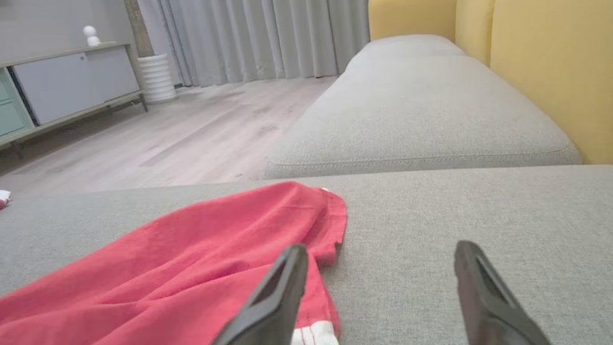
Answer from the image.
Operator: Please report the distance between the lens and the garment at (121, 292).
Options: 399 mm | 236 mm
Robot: 236 mm
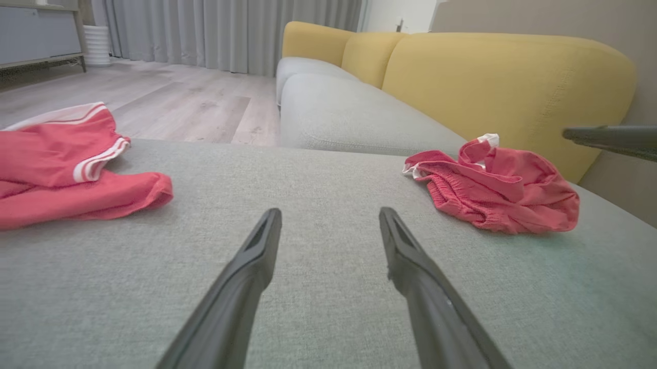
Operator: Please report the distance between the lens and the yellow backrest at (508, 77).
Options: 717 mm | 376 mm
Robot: 717 mm
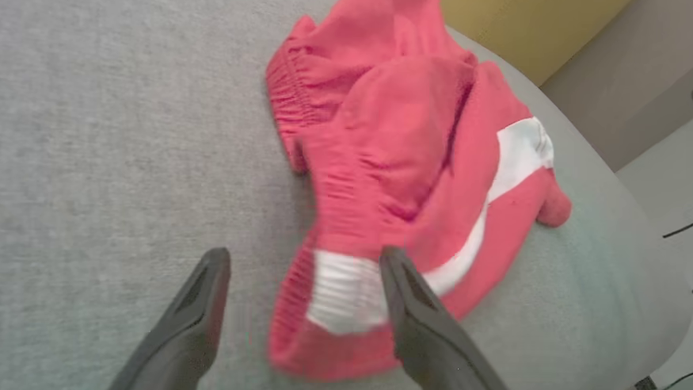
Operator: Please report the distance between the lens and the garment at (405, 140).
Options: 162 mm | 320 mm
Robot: 162 mm
